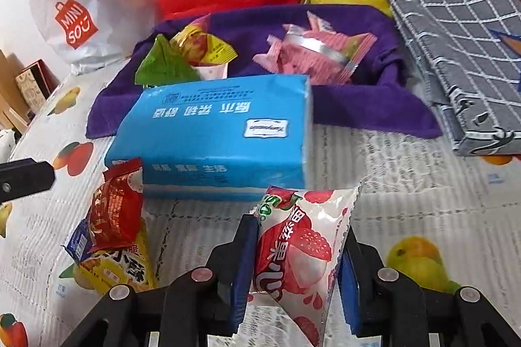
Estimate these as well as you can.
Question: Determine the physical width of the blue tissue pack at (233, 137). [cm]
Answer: 9.2 centimeters

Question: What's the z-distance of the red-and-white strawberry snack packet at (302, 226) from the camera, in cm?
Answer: 10.5 centimeters

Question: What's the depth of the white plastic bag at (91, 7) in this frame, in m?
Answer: 0.311 meters

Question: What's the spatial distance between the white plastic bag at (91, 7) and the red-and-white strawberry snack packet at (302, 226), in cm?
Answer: 47.2 centimeters

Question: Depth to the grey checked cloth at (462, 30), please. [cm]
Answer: 29.7 centimeters

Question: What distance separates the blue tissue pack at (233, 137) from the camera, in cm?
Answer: 16.8 centimeters

